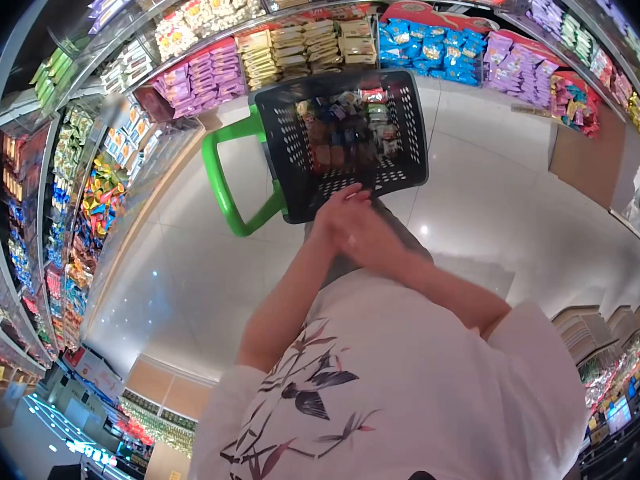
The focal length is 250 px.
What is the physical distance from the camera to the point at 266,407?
174 millimetres

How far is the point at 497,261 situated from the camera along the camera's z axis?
148.2 centimetres

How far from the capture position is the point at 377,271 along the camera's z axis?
38.6 cm

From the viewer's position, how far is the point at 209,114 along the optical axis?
3.277ft

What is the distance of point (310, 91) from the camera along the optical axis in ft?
2.39

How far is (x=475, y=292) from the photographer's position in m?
0.34

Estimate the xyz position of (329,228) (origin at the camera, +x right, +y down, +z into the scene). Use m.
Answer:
(0.015, -0.018, 0.392)

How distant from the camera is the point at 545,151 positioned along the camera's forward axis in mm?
911

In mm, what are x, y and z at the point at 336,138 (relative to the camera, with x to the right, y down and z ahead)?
(61, -396, 898)

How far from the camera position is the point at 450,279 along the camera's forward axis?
0.35 m

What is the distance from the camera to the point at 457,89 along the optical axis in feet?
2.90
